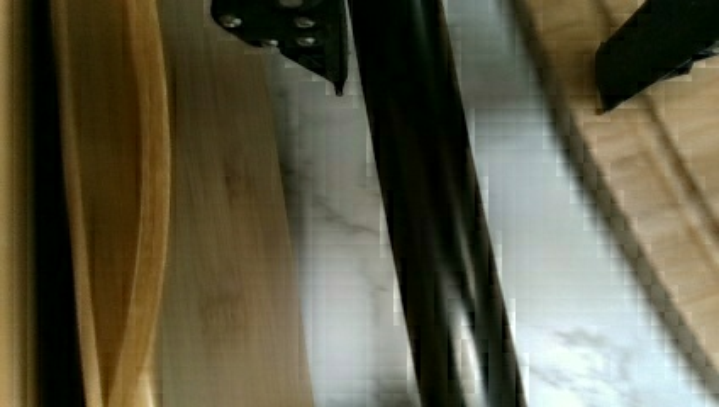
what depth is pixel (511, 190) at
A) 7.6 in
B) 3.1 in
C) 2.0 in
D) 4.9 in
A
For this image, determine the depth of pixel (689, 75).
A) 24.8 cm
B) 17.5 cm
B
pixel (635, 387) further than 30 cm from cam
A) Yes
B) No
B
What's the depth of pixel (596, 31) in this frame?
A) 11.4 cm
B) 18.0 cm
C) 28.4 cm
B
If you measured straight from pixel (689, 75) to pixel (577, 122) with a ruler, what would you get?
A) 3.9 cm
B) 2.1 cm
A
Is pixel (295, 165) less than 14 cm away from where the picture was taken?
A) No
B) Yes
A
